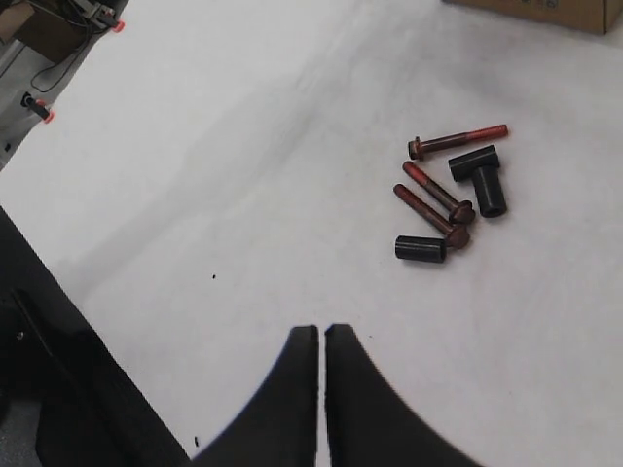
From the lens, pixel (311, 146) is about 44.3 centimeters away.
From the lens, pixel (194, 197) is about 48.7 centimeters away.
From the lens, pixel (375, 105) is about 42.8 centimeters away.
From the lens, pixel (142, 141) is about 56.1 centimeters away.
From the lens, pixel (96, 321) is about 48.2 centimeters away.
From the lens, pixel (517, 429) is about 28.9 centimeters away.
